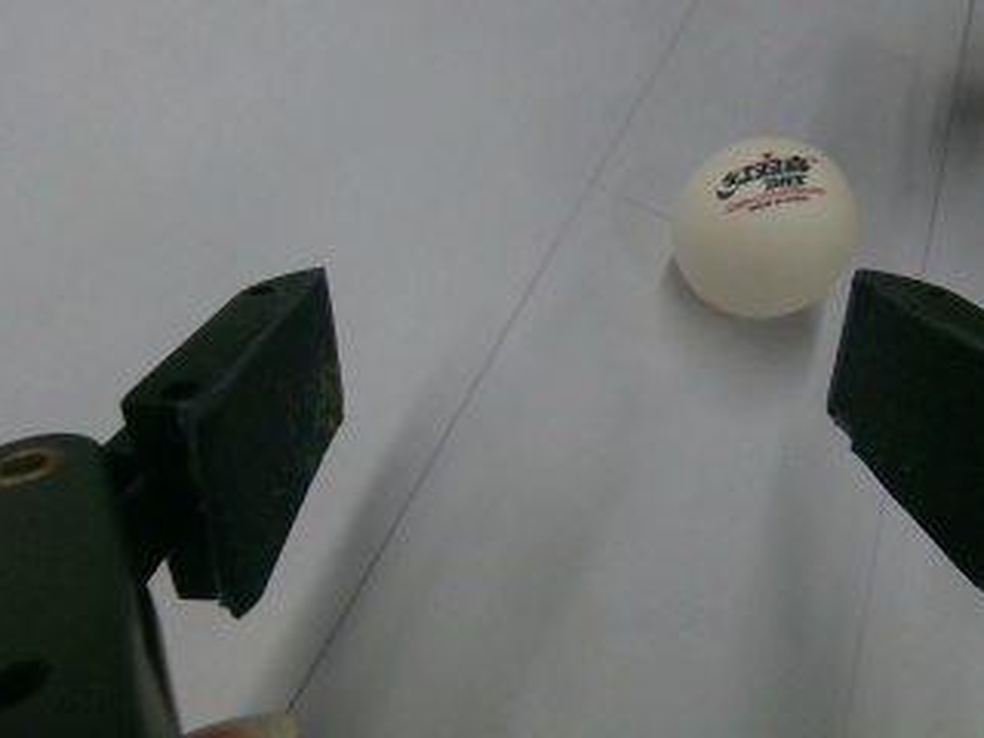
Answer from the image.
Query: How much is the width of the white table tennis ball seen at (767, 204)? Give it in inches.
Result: 1.4 in.
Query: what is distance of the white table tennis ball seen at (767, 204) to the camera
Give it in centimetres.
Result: 13.2 cm.
